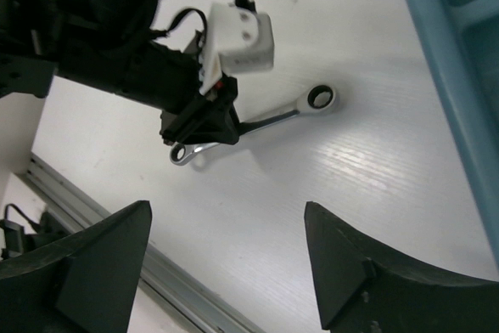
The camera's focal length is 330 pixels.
1. Does reaching the wrench @ (319,100) mean moving the hand left or right? Reply in plain English.
My answer: right.
2. How far forward, along the gripper's axis, is the wrench @ (319,100) from the tips of the jaws? Reply in plain English.
Approximately 209 millimeters.
